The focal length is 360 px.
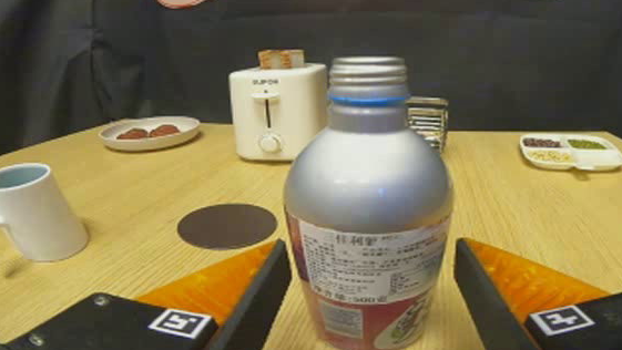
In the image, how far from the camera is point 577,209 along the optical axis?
1.043ft

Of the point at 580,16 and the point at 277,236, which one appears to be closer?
the point at 277,236

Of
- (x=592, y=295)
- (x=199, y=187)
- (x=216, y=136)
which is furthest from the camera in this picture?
(x=216, y=136)

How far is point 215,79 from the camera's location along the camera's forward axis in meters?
0.921

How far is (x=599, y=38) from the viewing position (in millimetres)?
568

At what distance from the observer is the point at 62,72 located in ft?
2.700

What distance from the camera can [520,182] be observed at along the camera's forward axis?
0.405 m

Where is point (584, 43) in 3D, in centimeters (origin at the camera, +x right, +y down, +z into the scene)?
(60.7, -31.8, 58.8)

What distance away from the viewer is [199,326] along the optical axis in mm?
87

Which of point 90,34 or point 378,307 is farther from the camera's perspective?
point 90,34

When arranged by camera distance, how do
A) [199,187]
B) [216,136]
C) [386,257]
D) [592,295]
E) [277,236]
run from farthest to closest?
[216,136] → [199,187] → [277,236] → [386,257] → [592,295]

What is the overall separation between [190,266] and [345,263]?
190 millimetres

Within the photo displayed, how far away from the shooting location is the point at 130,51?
3.057 ft

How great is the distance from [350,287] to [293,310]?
0.338 feet

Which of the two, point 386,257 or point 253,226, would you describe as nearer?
point 386,257

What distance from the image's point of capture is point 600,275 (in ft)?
0.704

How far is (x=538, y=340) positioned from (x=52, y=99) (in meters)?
1.131

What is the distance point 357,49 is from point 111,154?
58.3 cm

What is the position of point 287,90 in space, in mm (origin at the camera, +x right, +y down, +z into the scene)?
(-36, -139, 511)

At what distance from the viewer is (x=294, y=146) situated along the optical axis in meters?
0.544

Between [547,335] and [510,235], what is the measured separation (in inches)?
10.40

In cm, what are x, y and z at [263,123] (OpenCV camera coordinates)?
(-7.2, -8.6, 53.2)

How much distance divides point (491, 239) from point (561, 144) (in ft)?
1.059
